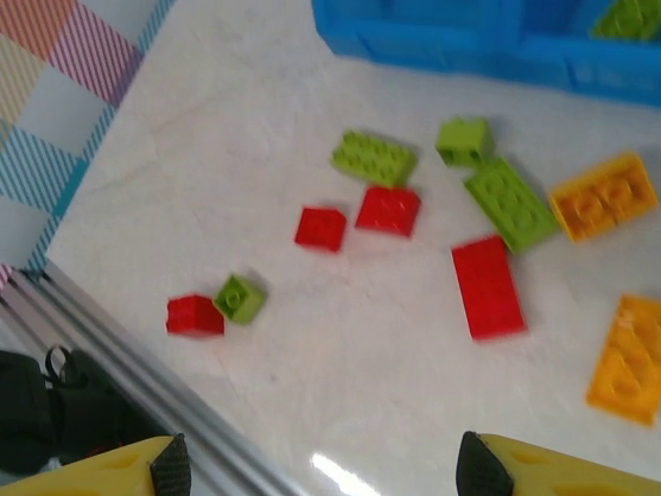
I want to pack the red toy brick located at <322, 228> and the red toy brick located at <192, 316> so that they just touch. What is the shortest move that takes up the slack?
4 in
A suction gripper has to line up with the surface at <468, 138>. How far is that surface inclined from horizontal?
3°
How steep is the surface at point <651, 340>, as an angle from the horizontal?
4°
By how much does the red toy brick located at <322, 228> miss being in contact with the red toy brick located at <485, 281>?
4 in
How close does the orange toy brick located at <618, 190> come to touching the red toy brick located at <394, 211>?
4 in
